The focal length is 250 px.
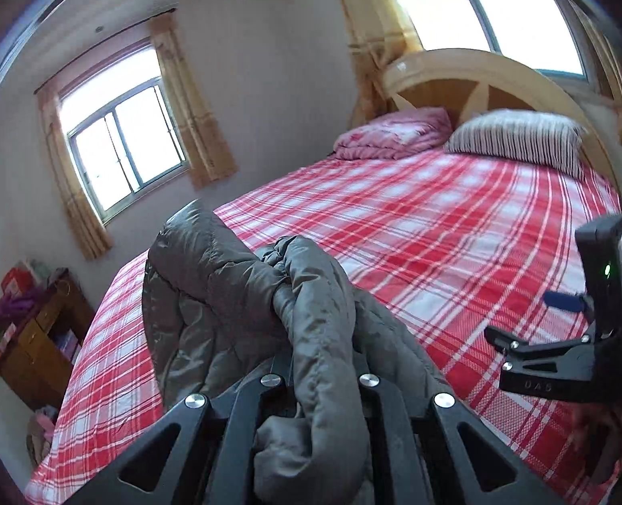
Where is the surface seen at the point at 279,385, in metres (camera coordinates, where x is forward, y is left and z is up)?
(0.074, 0.011, -0.044)

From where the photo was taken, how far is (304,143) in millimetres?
2250

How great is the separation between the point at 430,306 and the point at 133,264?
4.327 ft

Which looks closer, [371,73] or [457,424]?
[457,424]

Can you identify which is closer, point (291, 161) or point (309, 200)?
point (309, 200)

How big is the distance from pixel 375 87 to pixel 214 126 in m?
1.303

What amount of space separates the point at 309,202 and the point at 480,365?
677 mm

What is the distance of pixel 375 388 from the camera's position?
72mm

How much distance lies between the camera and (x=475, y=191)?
1.562ft

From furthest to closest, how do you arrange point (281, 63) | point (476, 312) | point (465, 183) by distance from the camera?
point (281, 63) > point (465, 183) > point (476, 312)

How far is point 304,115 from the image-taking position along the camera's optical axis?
7.121 ft

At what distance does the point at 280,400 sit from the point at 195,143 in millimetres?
2135

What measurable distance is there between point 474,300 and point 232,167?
2.070 m

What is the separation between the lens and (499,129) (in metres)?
0.600

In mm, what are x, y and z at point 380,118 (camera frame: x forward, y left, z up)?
(1327, -422, 839)

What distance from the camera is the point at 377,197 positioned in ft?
2.057

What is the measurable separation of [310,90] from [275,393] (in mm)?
2513

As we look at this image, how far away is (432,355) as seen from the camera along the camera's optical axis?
0.210 meters

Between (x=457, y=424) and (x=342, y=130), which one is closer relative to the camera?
(x=457, y=424)

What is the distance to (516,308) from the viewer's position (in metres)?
0.201

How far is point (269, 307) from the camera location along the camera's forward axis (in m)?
0.128

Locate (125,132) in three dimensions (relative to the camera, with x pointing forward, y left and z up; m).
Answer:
(1.531, 1.643, 1.094)

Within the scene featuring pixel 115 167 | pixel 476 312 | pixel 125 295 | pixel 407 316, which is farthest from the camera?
pixel 115 167
